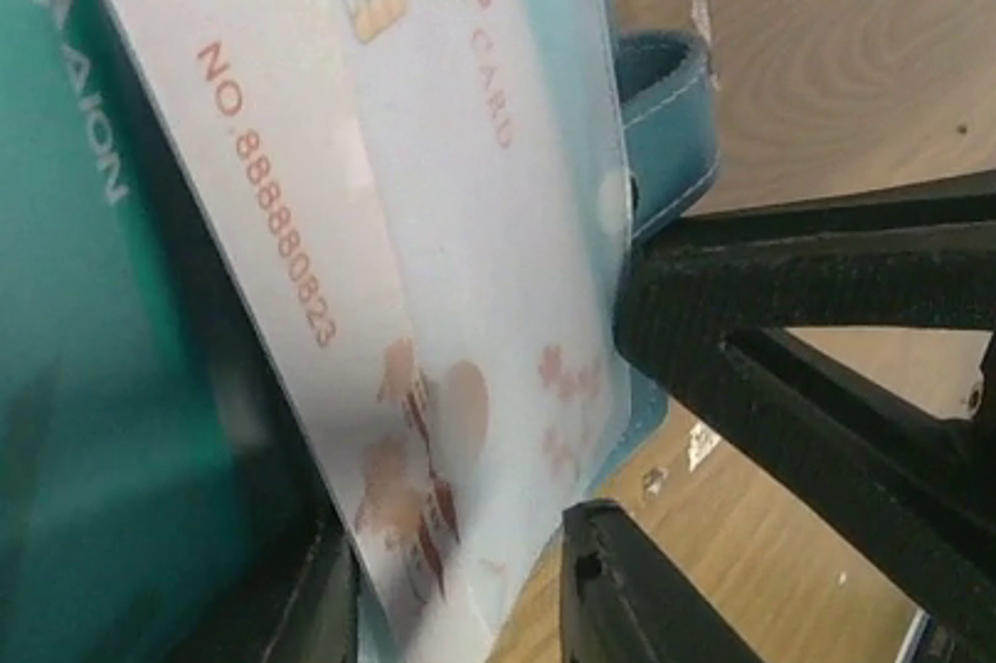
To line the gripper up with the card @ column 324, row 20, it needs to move 0.012 m left.
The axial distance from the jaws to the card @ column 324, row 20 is 0.011 m.
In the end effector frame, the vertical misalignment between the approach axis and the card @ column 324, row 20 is 0.051 m up.
